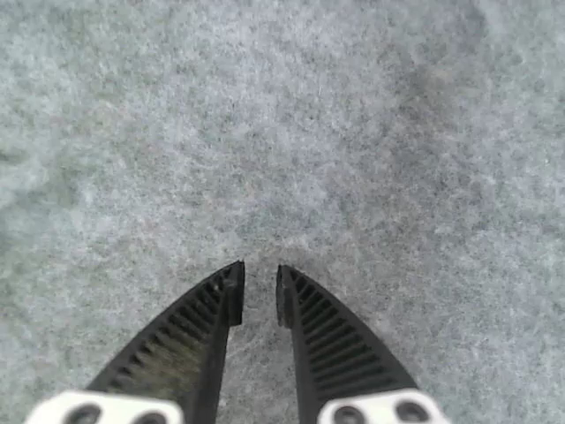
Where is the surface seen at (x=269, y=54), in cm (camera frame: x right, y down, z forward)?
(-0.7, -5.6, 14.0)

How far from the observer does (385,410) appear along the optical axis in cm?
7.2

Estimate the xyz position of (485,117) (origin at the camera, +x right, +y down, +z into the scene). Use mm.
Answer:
(73, -36, 150)

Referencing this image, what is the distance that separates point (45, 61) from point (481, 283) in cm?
16.8

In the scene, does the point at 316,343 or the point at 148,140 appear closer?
the point at 316,343

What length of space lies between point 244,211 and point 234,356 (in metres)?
0.048

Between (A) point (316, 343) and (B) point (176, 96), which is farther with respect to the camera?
(B) point (176, 96)

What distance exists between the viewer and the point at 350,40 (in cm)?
14.5

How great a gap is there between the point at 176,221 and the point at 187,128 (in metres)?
0.031

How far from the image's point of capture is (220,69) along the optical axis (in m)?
0.138

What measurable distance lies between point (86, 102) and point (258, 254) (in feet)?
0.246

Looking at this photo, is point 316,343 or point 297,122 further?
point 297,122

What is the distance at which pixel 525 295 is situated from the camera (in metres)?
0.148

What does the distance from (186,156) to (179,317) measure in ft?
0.187

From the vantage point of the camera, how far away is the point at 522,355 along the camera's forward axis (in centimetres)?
14.6

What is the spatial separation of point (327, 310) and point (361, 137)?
6.6cm

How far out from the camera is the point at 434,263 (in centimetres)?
14.4

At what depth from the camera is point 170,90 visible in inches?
5.30

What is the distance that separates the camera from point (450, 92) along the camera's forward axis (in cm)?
14.8

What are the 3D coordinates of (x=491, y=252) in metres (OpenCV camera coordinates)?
(0.074, 0.015, 0.147)

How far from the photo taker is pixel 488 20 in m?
0.153
